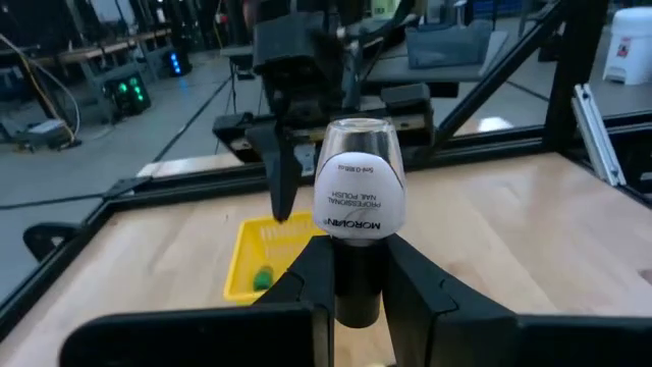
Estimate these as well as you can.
The estimated depth of the surface at (464, 301) from the camera is 6.2 cm.
The surface at (122, 58) lies at roughly 457.6 cm from the camera.
The photo places the surface at (169, 300) at a depth of 34.9 cm.
The surface at (591, 61) is more remote from the camera than the surface at (62, 290) by 7.8 cm.
From the lens, the surface at (37, 115) is about 378.4 cm away.
The Euclidean distance from the surface at (464, 301) to the surface at (547, 258) measures 34.4 cm.
